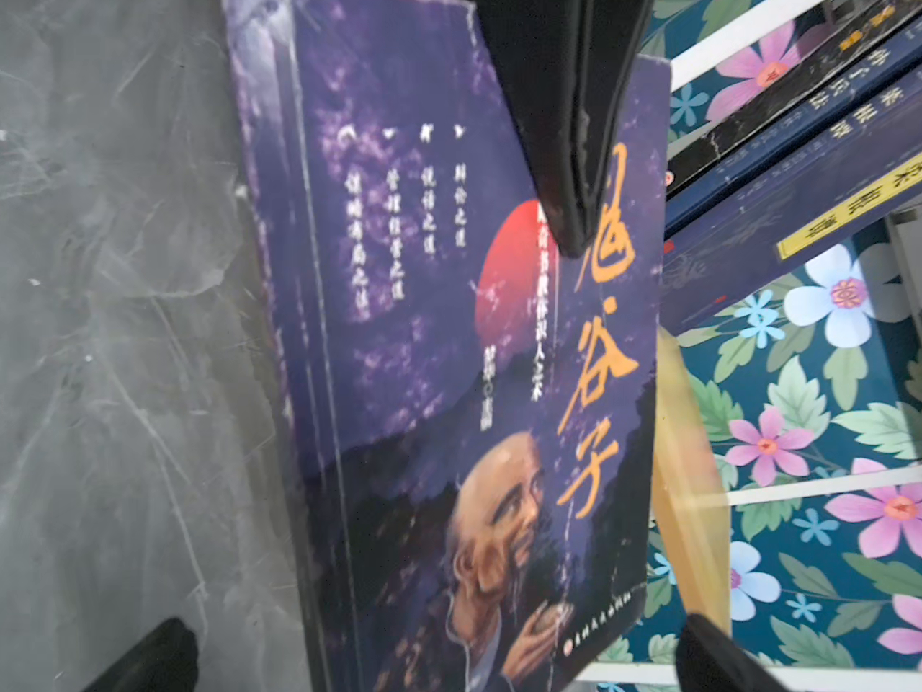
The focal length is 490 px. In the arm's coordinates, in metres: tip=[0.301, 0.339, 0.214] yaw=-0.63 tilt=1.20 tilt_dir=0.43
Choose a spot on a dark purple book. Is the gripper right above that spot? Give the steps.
Dark purple book: pixel (464, 351)
Where the gripper would land: (343, 639)
Offset right in the picture: about -0.002 m
Offset up in the picture: about 0.054 m
Picture right, in the arm's axes = (cos(yaw), sin(yaw)) = (cos(-0.63), sin(-0.63)) = (0.808, -0.589)
Picture up, in the arm's axes = (-sin(yaw), cos(yaw)) = (0.589, 0.808)
Move = offset right * picture right + offset up * picture up = -0.002 * (0.808, -0.589) + 0.054 * (0.589, 0.808) = (0.030, 0.045) m
New position = tip + move = (0.301, 0.339) + (0.030, 0.045) = (0.331, 0.384) m
Length of the move = sqrt(0.030^2 + 0.045^2) = 0.054 m
Lined up (within 0.02 m)? 0.054 >= 0.02, so no
